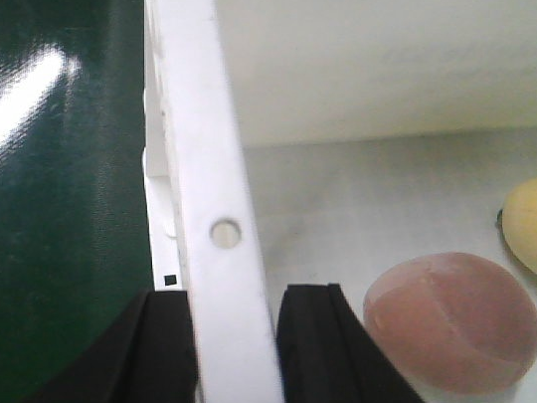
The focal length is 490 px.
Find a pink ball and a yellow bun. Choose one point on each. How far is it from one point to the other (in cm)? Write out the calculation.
Pink ball: pixel (451, 318), depth ≈ 24.7 cm
Yellow bun: pixel (535, 207), depth ≈ 31.6 cm
Offset across the image ≈ 9.9 cm
Depth offset = 31.6 - 24.7 = 6.9 cm
Total distance = √(offset across the image² + depth offset²) = √(9.9² + 6.9²) = 12.1 cm
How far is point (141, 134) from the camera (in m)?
0.40
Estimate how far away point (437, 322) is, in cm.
24.7
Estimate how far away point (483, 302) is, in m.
0.25
